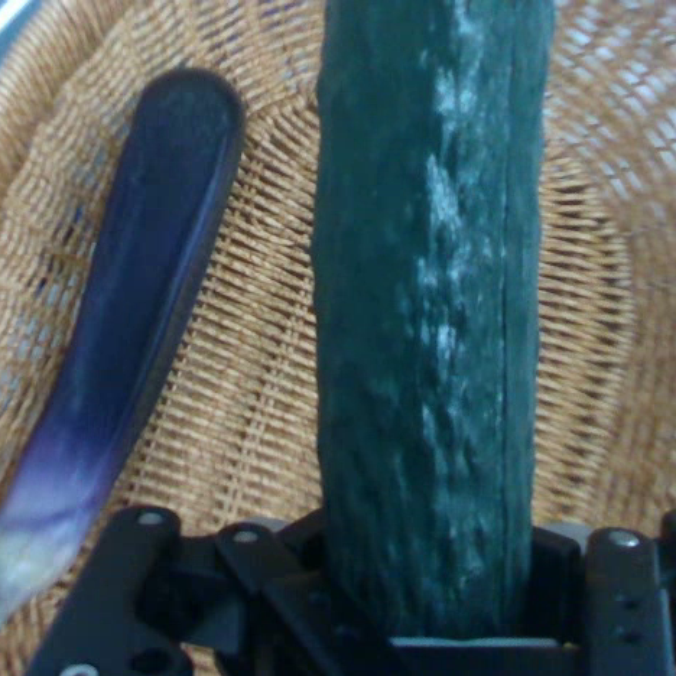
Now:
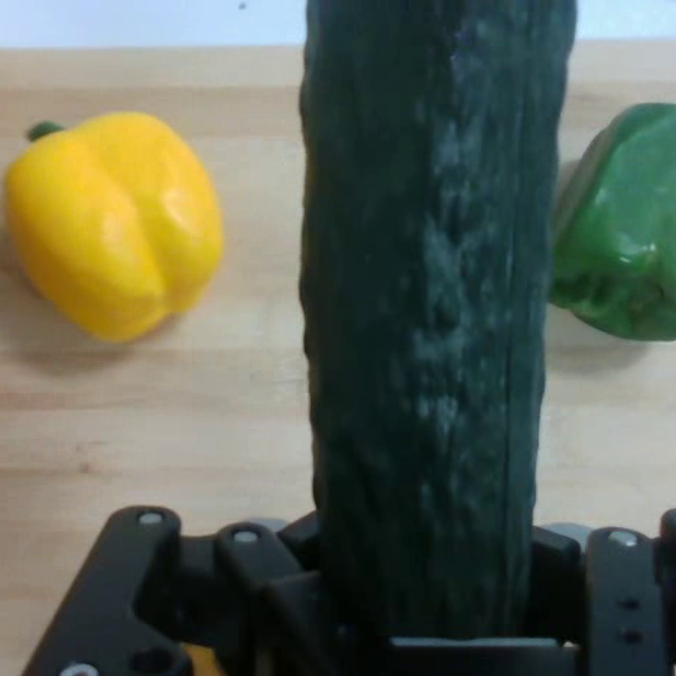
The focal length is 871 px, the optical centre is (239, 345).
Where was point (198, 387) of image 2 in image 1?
out of view
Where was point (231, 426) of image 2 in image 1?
out of view
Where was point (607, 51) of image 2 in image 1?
out of view
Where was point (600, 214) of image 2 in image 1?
out of view
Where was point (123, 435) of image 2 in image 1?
out of view
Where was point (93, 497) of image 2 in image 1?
out of view
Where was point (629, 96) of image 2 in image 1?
out of view
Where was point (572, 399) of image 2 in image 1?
out of view
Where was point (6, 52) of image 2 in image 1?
out of view
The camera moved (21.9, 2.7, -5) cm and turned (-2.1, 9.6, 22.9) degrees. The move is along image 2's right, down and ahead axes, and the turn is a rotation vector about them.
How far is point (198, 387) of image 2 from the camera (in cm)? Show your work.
Match in image 1: out of view, so can't triangulate
Depth by eye: about 35.4 cm
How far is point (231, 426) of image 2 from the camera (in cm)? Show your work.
Match in image 1: out of view, so can't triangulate
Depth by eye: about 35.1 cm
